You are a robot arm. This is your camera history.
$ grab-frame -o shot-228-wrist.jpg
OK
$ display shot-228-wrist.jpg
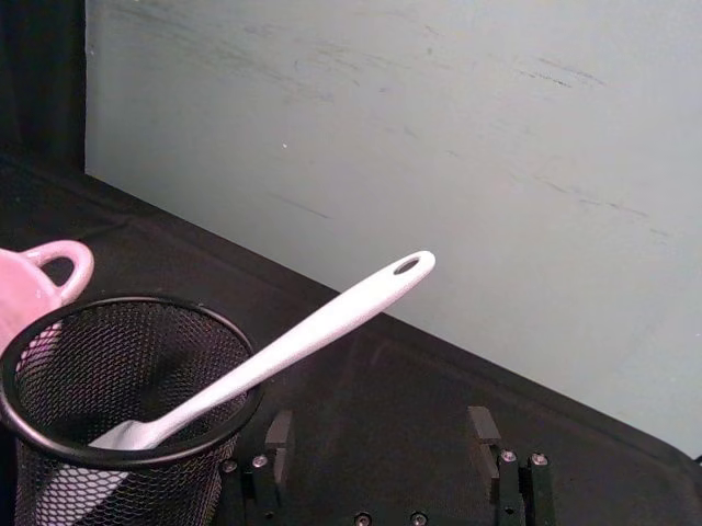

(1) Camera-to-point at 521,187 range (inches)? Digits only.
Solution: 25.4
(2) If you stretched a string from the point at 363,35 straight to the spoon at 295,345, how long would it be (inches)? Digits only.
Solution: 23.6
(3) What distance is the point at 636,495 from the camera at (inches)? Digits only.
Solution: 13.0
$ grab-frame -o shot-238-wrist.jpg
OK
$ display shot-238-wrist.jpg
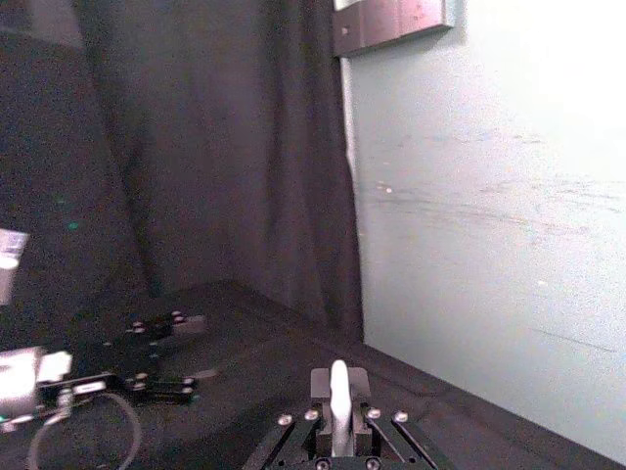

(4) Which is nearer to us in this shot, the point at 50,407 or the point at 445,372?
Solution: point at 50,407
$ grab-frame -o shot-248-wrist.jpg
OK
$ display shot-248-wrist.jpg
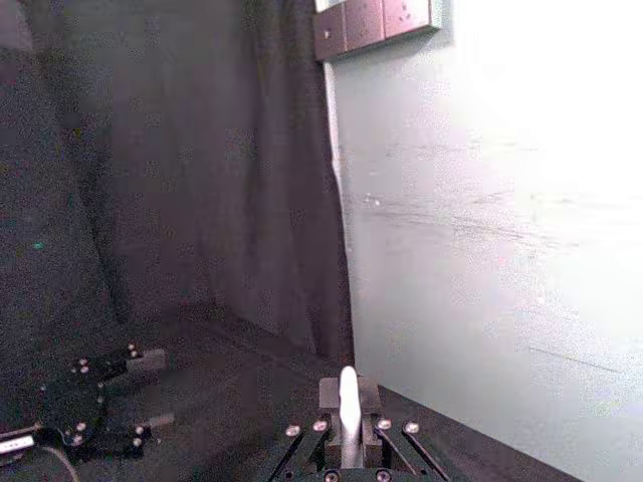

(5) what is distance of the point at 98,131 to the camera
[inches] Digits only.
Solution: 26.8
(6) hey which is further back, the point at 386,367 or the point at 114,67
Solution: point at 386,367
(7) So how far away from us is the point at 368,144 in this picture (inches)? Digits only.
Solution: 31.7
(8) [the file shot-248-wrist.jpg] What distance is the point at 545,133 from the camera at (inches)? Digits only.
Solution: 22.5
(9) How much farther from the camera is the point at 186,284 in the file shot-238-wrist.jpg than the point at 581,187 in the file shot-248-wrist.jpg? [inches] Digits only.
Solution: 12.4
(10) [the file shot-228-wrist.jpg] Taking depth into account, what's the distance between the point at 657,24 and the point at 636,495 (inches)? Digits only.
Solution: 21.3
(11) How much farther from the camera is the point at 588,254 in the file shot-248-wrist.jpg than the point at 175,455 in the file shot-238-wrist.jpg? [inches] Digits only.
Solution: 6.5
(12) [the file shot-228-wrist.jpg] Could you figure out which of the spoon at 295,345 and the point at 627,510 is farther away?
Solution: point at 627,510
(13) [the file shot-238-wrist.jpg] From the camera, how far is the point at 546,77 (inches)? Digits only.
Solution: 22.8
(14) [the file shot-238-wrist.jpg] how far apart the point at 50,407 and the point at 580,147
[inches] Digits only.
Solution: 29.1
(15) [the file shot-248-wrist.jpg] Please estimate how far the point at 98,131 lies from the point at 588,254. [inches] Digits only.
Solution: 31.8
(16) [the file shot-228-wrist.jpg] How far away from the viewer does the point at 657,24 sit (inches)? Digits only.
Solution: 20.9
